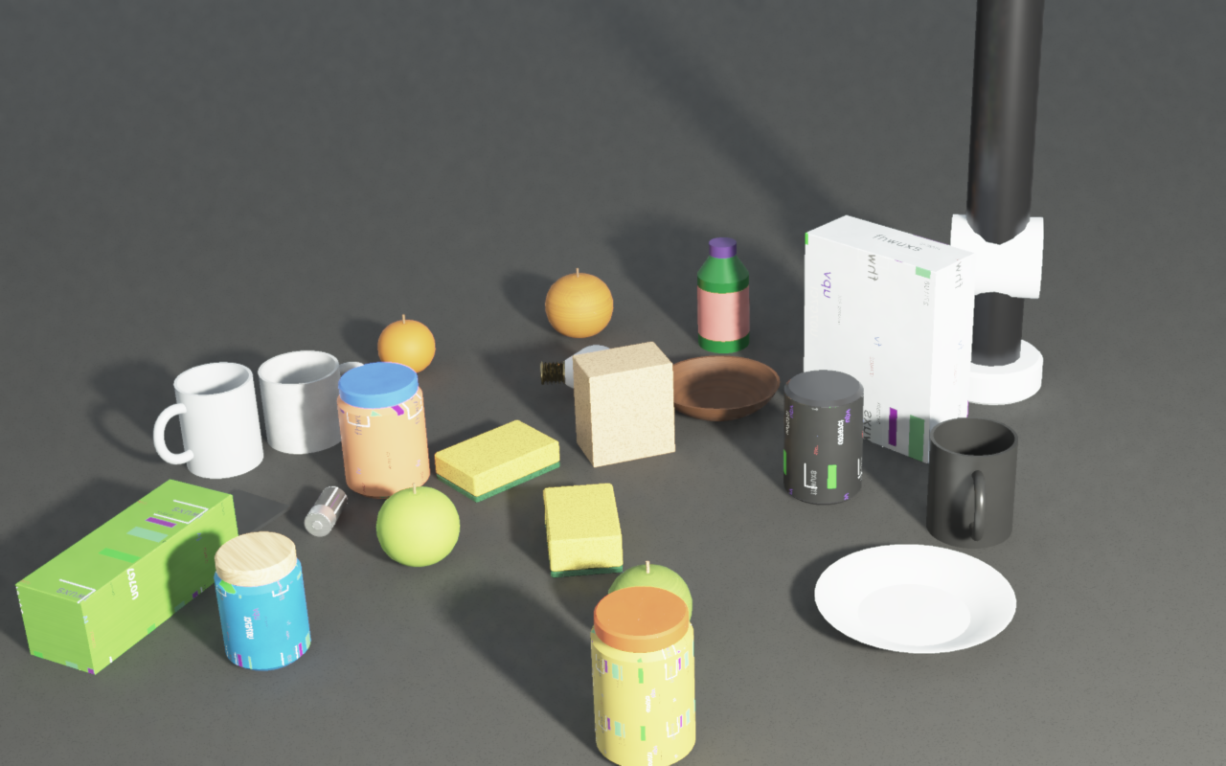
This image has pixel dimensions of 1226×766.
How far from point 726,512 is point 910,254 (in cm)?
30.2

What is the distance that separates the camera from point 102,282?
227.0 cm

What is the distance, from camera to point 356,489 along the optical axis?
5.735 feet

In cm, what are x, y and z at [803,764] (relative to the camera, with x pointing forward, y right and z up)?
(136.0, 14.3, -28.7)

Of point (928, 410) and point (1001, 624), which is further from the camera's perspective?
point (928, 410)

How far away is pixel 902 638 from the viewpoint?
1.497m

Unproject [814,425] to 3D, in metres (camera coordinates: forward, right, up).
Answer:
(1.666, 0.185, -0.039)

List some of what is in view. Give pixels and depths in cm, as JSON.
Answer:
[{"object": "mug", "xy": [214, 421], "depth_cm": 177.1}, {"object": "can", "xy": [823, 437], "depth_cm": 166.9}]

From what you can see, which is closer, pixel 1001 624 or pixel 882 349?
pixel 1001 624

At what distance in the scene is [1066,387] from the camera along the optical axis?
1.907 meters

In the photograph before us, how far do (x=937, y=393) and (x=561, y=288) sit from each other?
0.484 meters

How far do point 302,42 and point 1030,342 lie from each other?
1711mm

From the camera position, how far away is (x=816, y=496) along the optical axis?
1698 mm

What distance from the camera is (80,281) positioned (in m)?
2.275

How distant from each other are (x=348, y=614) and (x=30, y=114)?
1661mm

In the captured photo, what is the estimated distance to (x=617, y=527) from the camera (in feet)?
5.280

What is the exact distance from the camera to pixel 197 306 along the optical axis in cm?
219.0

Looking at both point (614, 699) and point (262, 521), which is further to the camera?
point (262, 521)
